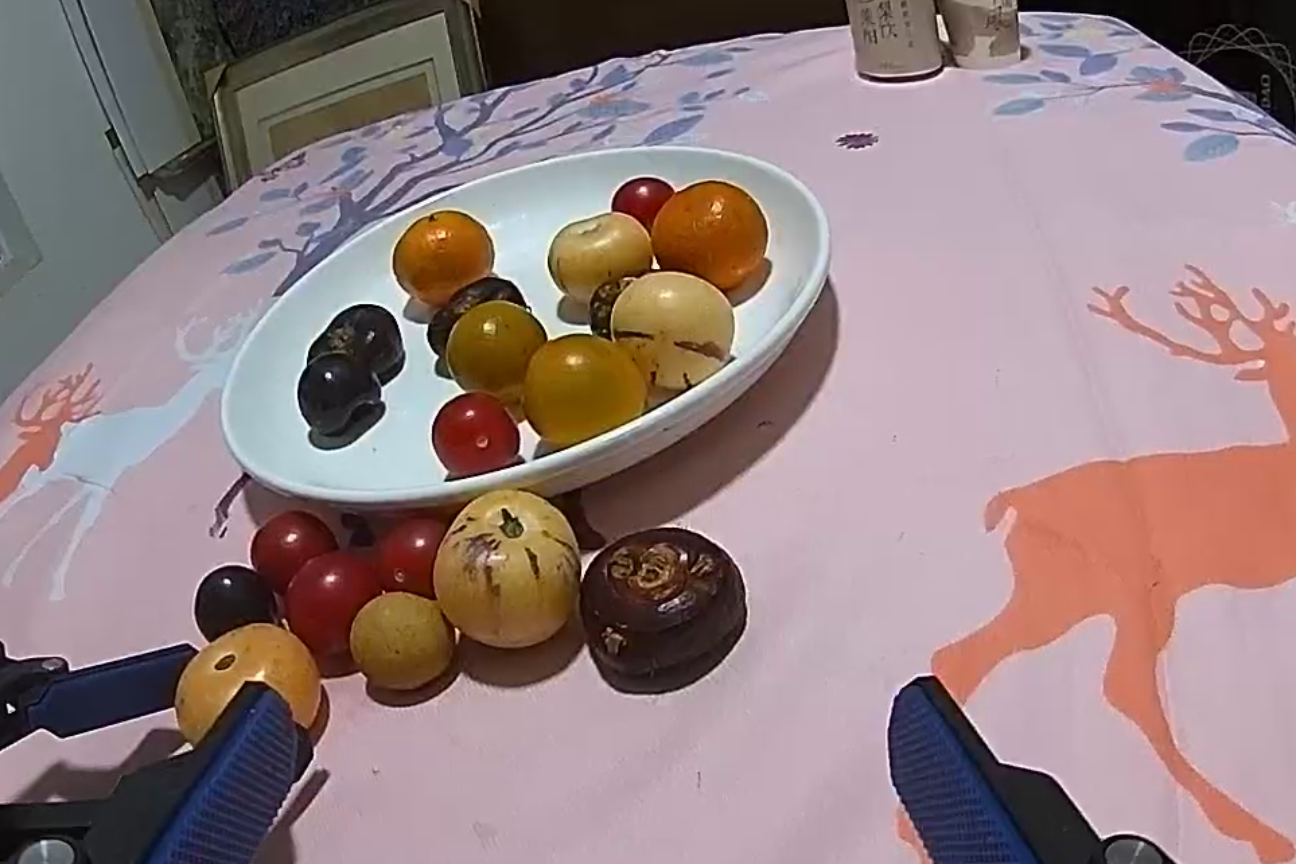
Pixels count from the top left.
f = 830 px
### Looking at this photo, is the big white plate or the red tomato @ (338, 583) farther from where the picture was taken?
The big white plate

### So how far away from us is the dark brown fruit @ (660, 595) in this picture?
7.9 inches

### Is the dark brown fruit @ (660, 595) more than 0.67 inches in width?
Yep

